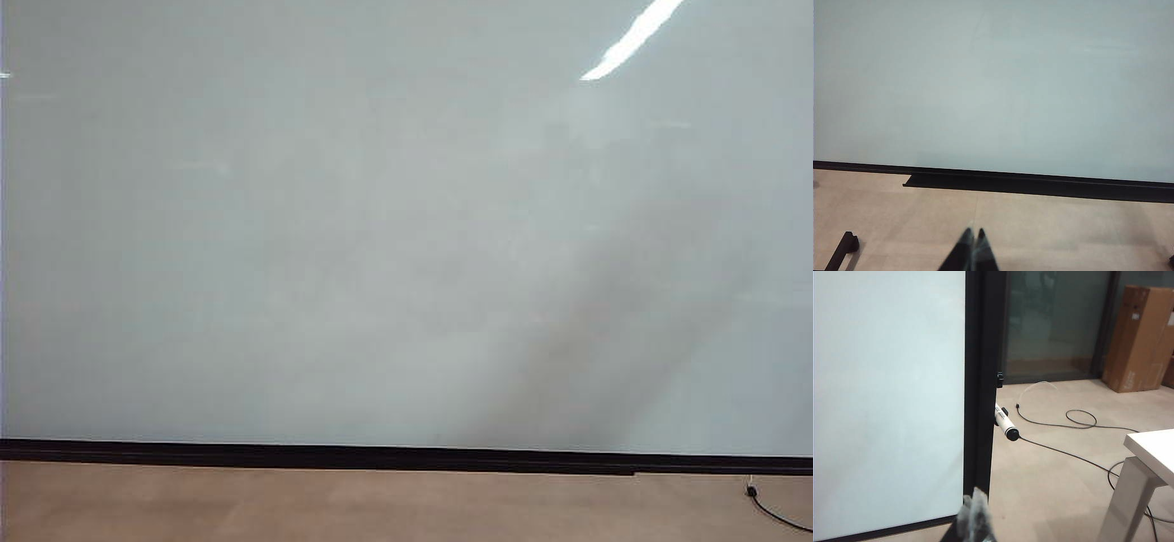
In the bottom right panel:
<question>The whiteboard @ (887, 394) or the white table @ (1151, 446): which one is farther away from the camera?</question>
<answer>The white table</answer>
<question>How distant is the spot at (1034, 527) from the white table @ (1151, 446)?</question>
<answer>82.7 cm</answer>
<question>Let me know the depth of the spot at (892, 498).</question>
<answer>33.9 cm</answer>
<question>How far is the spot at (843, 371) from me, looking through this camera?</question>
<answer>25.7 cm</answer>
